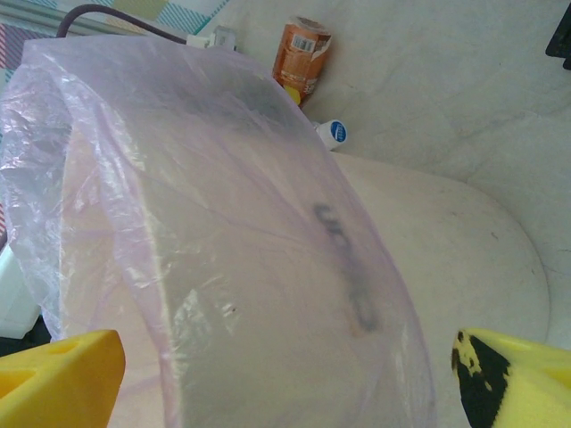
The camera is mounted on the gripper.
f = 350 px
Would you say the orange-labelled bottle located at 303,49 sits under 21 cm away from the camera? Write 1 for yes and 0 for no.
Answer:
0
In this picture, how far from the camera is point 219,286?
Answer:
8.6 cm
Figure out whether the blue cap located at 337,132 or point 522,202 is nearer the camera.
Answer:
Point 522,202
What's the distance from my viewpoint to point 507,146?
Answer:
28.9 cm
